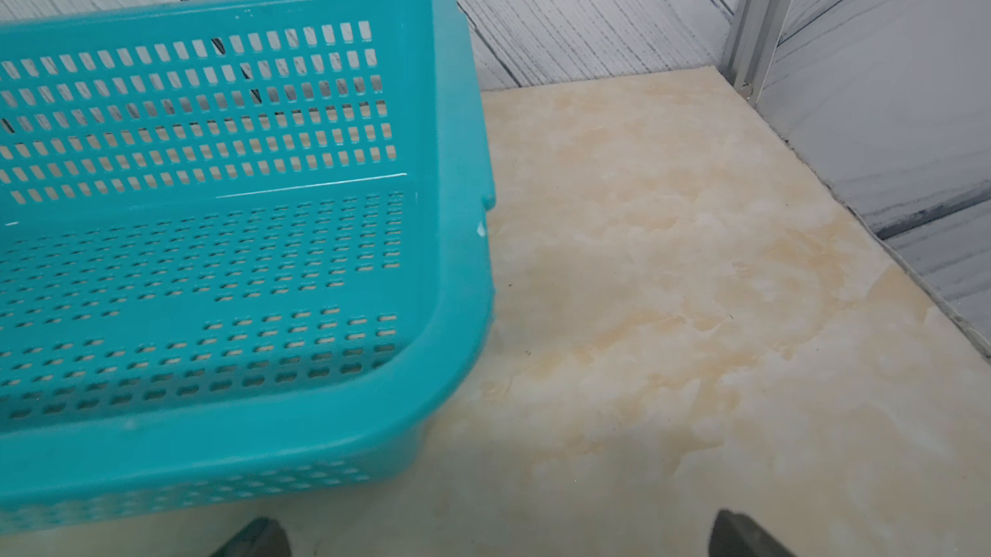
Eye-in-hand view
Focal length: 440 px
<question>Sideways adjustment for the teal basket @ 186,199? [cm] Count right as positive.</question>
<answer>-21.0</answer>
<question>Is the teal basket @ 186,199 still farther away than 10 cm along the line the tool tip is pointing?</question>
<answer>yes</answer>
